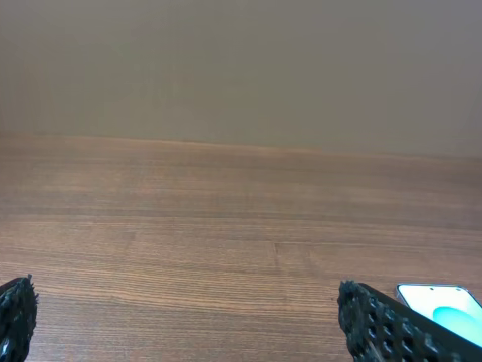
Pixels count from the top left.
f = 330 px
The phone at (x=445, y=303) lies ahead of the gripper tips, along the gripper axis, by 15.2 centimetres.
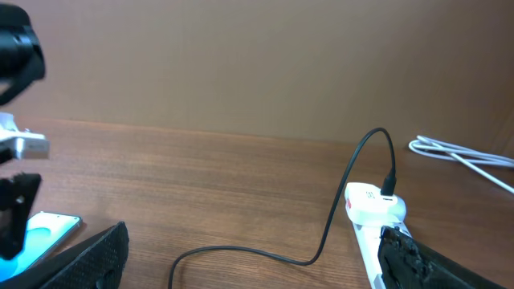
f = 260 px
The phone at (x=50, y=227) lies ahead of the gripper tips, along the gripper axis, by 18.1 centimetres.
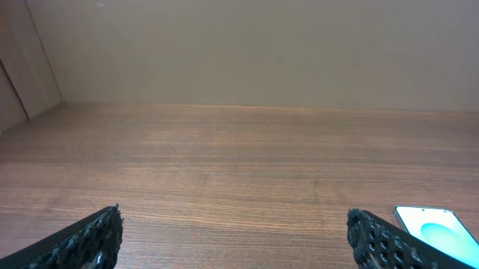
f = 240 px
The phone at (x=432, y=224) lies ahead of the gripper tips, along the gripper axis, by 14.5 centimetres.
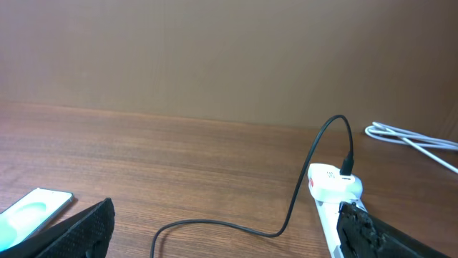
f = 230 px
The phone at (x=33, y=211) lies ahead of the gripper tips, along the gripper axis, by 16.6 centimetres.
